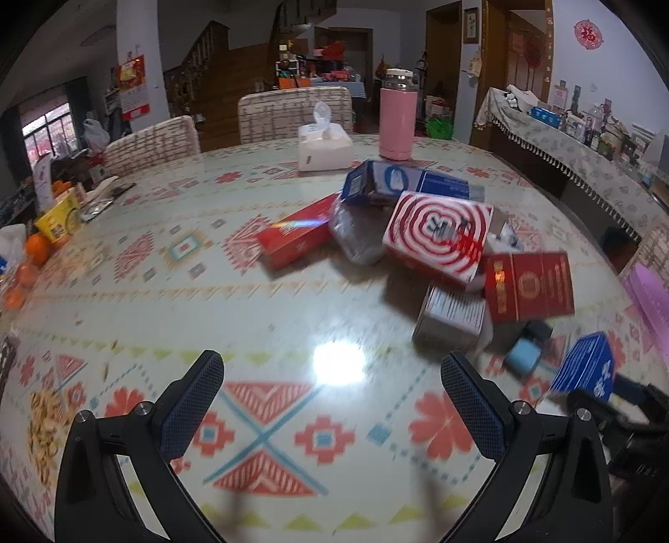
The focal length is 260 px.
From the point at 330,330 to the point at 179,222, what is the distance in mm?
287

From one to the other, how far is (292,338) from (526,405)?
16.6 cm

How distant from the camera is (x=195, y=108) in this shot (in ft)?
9.098

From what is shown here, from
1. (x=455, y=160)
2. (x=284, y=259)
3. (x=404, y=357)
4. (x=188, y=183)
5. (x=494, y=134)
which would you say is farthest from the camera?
(x=494, y=134)

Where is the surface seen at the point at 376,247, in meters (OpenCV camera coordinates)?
(0.039, -0.028, 0.227)

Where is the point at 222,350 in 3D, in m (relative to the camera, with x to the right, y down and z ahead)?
(-0.088, 0.058, 0.185)

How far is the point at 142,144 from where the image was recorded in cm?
57.0

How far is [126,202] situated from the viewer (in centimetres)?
41.4

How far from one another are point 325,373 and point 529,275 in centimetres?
17.7

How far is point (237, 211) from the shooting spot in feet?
1.093

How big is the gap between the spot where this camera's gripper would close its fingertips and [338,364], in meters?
0.055

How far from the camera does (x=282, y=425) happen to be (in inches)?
5.76

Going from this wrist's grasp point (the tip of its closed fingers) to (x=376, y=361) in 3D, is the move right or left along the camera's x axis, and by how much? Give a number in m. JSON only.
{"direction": "right", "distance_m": 0.032}

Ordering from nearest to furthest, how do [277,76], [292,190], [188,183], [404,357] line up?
1. [404,357]
2. [292,190]
3. [188,183]
4. [277,76]

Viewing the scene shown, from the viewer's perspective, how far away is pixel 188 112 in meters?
2.663

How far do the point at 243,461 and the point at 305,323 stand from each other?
0.118m

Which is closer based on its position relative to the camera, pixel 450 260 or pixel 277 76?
pixel 450 260

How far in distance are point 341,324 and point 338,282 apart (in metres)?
0.045

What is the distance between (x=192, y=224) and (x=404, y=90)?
0.417 meters

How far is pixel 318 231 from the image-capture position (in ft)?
0.801

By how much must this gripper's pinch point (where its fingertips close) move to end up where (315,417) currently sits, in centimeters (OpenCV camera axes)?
(-1.1, 5.7, 2.0)

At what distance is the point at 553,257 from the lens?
15.6 centimetres

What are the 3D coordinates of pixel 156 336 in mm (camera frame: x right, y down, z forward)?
(-163, 54, 192)

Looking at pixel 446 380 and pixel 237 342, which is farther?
pixel 237 342

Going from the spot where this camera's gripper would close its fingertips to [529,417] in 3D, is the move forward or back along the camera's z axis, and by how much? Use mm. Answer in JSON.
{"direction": "back", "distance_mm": 76}

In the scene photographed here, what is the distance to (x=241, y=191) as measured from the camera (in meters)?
0.379

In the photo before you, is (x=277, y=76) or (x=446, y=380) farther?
(x=277, y=76)
